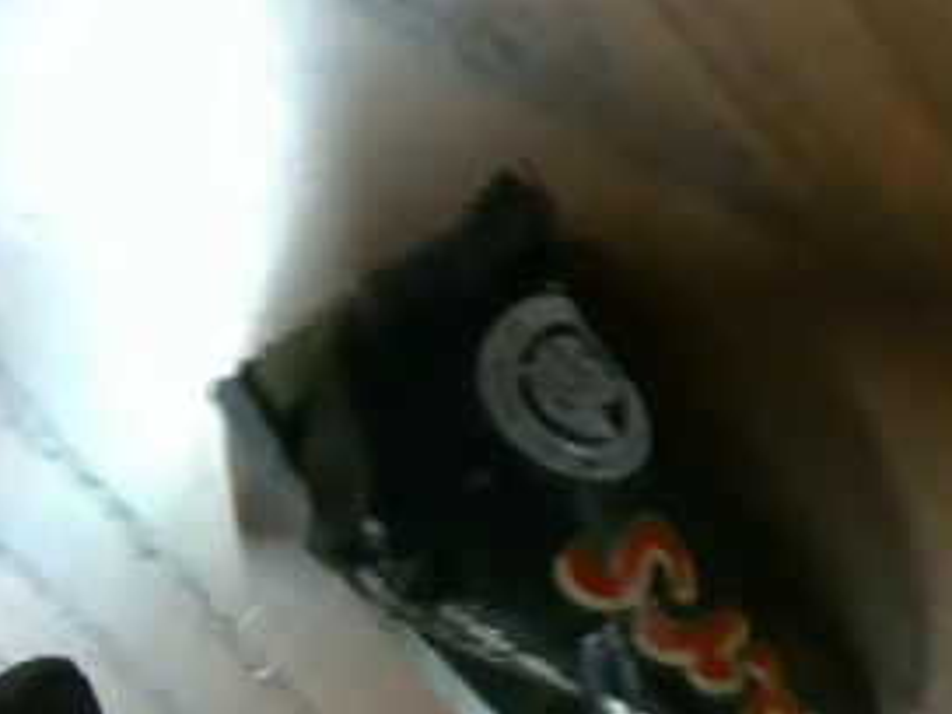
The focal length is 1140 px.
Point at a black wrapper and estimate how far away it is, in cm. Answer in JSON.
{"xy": [453, 439], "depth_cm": 8.3}
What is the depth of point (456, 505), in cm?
8.2
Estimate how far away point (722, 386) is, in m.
0.106
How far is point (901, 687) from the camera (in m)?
0.120
